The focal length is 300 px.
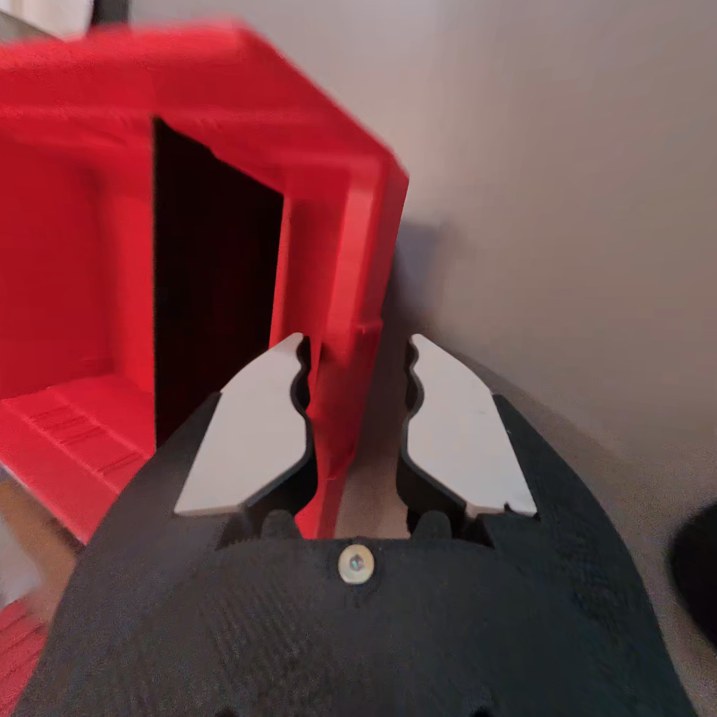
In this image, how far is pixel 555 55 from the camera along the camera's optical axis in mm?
117

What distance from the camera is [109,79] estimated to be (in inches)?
3.56

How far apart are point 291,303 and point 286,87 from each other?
4.51 inches

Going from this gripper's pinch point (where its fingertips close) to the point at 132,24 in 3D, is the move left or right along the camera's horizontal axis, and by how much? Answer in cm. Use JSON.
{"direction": "left", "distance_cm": 15.4}

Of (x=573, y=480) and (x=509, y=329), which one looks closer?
(x=573, y=480)

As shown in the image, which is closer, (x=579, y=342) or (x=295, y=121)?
(x=295, y=121)

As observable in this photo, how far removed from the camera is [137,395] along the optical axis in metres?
0.28

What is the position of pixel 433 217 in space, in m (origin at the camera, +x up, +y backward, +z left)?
(0.069, -0.148, -0.037)

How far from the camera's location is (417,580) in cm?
4.8

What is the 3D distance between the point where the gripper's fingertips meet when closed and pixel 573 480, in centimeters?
9.8

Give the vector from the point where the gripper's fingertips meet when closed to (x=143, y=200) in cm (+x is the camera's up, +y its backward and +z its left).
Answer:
(11.0, -8.3, 16.2)

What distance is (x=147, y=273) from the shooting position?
247 mm

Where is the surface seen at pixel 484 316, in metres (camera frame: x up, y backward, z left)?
(0.021, -0.147, -0.062)

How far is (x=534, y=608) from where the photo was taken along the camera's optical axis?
0.04m

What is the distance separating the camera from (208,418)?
0.08 m

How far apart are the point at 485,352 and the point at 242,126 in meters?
0.14

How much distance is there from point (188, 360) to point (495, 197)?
6.33 inches

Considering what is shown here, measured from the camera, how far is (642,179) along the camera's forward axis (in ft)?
0.37

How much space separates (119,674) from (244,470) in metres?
0.03

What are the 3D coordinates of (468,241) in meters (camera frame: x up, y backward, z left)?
(0.056, -0.143, -0.052)

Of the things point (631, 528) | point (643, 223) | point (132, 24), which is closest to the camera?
point (643, 223)

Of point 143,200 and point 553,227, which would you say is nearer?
point 553,227

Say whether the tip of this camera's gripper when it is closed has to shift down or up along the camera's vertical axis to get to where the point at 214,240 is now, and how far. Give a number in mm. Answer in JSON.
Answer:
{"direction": "up", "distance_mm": 45}

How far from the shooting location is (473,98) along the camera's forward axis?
132 mm

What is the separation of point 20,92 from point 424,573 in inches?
8.48

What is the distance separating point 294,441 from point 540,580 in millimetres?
56

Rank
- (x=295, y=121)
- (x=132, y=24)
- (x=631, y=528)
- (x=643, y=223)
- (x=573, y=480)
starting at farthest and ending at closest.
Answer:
(x=132, y=24), (x=631, y=528), (x=643, y=223), (x=295, y=121), (x=573, y=480)
